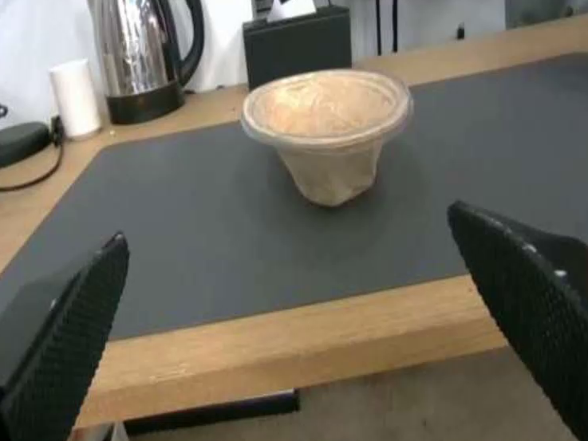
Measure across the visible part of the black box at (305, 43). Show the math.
Real size ≈ 19.6 cm
Opposite edges: (246, 56), (350, 35)
Size in the image = √((350 - 246)² + (56 - 35)²) = 106 px
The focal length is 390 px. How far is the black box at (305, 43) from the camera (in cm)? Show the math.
Depth = focal length · real size / size in the image = 390 · 19.6 / 106 = 72.1 cm
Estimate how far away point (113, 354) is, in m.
0.251
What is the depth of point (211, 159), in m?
0.503
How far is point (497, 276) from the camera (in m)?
0.099
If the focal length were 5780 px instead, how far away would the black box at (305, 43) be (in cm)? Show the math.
Depth = focal length · real size / size in the image = 5780 · 19.6 / 106 = 1068.8 cm
